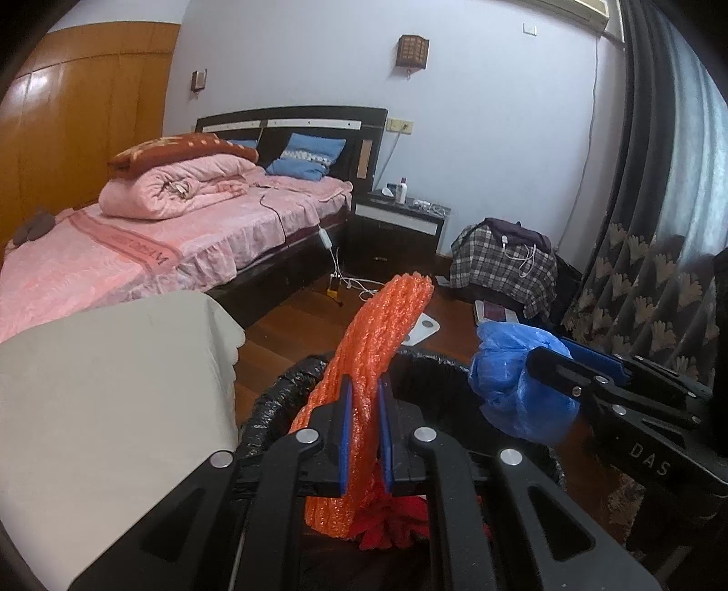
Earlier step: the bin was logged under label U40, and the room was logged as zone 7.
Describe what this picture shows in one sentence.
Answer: Black gripper arms reach over a bin lined with a black bag in a bedroom, with an orange item and a crumpled blue plastic bag in front and a bed with pink bedding behind.
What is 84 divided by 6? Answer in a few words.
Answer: It is 14
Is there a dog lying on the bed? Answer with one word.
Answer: No
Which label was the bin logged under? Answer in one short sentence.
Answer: The bin was logged under label U40.
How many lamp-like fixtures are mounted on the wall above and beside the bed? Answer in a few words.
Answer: Two fixtures
Is the spot at (x=449, y=171) less than 0.7 metres out from the lens? True or false?
Answer: False
